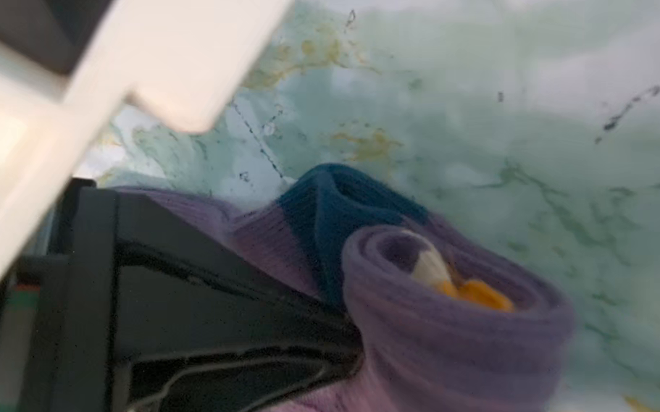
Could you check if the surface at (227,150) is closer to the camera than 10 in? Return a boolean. True
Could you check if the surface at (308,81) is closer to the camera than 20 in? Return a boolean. True
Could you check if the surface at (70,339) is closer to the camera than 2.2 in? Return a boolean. False
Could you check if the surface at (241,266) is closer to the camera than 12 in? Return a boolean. True
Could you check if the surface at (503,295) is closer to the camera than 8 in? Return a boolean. True
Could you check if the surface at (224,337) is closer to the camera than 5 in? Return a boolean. True
